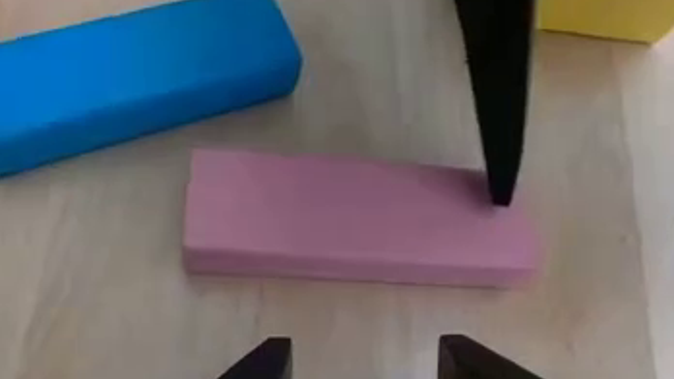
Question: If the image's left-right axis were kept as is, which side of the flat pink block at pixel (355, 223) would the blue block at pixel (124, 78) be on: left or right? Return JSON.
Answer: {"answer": "left"}

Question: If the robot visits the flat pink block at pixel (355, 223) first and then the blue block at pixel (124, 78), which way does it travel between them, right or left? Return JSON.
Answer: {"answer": "left"}

